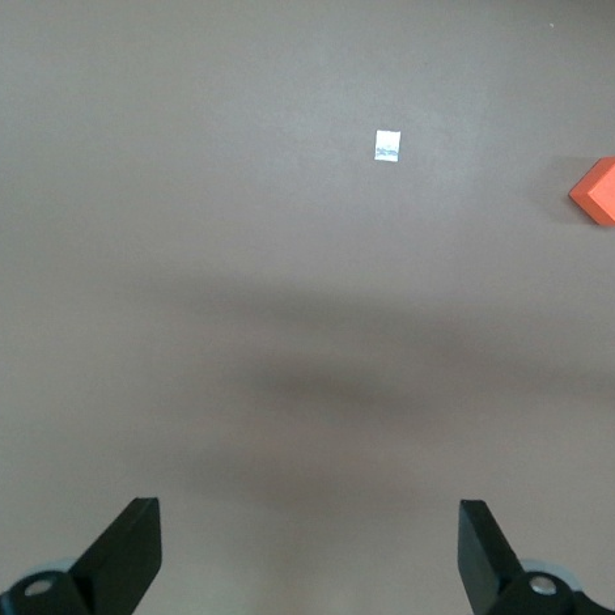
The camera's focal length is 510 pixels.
<question>Please report the left/right offset of the small white tag from the gripper. Measure in cm. No need to be exact. Number only. Use signs: + is right.</question>
<answer>5</answer>
<question>What's the approach-axis offset to the small white tag from the fingertips (cm)? No need to be exact. Number only.</question>
<answer>38</answer>
<question>To line the tool tip up with the small white tag, do you move up or down in the image?</question>
<answer>up</answer>
